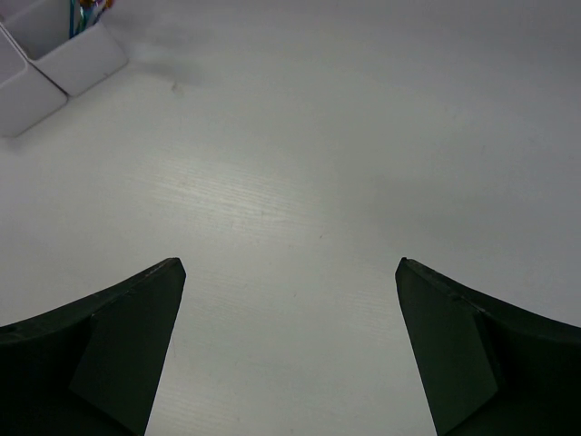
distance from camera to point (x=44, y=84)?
around 42.8 centimetres
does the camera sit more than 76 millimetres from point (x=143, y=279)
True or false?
true
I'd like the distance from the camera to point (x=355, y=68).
around 44.6 centimetres
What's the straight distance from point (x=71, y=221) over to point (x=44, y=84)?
around 17.0 centimetres
